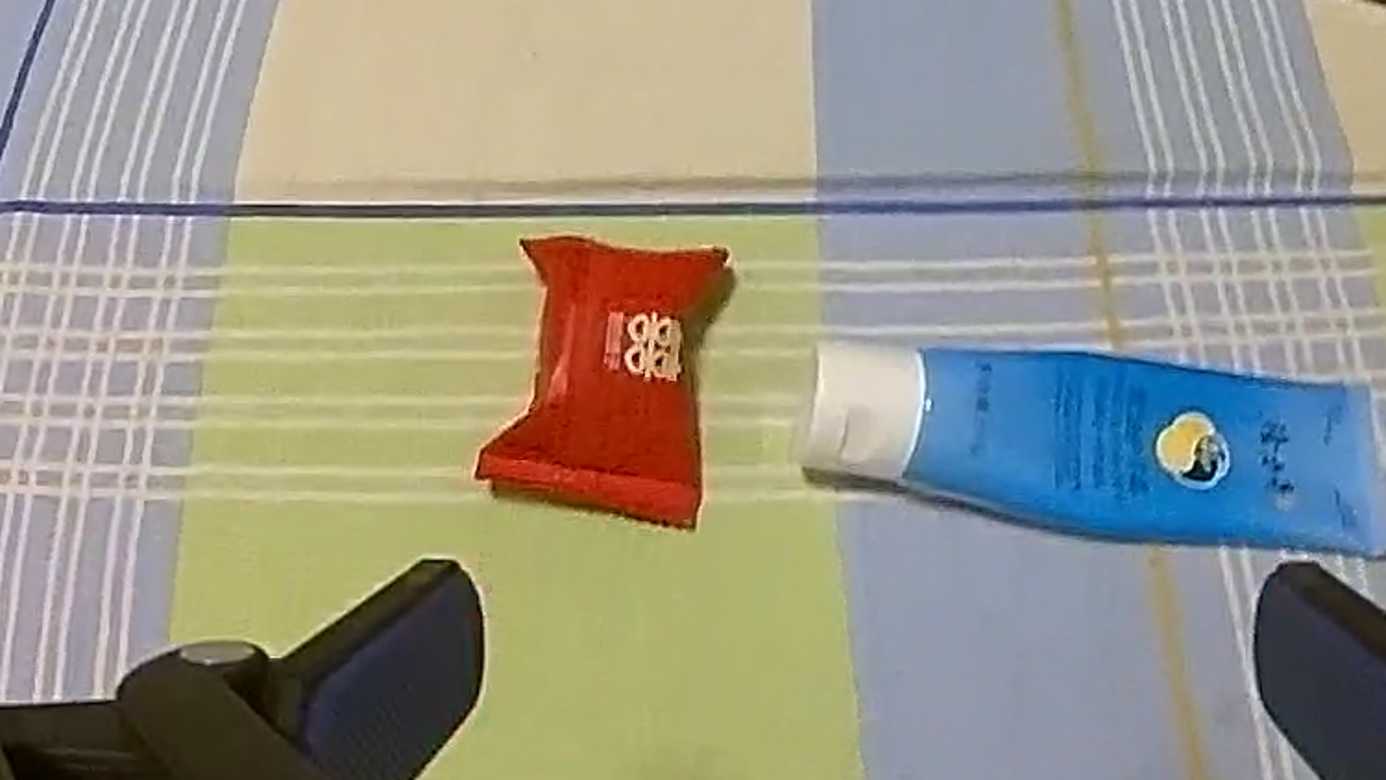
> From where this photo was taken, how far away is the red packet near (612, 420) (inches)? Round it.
11
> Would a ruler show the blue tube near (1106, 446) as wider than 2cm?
yep
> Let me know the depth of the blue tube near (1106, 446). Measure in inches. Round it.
12
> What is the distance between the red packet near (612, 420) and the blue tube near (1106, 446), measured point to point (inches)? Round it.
4
